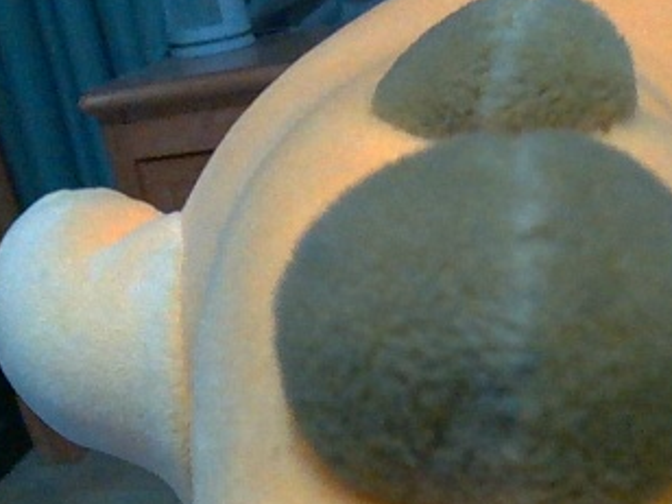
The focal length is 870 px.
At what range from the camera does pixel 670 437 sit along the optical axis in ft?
0.22

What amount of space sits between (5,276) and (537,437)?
106mm

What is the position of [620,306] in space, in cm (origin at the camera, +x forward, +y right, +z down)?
(6.8, 2.3, 0.4)

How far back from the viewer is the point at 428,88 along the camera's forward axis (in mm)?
78

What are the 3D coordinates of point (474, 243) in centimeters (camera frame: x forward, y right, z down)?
(6.9, 1.1, -0.1)

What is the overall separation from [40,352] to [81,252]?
0.02m

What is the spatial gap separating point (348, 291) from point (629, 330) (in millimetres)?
23

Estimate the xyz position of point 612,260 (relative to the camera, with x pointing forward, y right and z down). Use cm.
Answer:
(6.9, 2.2, 0.1)

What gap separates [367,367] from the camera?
0.07 m

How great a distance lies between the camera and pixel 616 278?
0.07 meters

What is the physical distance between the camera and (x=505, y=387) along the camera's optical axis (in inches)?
2.53

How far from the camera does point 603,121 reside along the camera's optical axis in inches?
3.09

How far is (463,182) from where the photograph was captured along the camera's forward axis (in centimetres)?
7.3

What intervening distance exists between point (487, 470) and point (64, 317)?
3.30 inches

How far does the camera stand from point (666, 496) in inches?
2.71

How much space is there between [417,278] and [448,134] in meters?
0.01

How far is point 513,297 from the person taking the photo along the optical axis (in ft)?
0.21

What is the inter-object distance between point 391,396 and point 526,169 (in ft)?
0.07
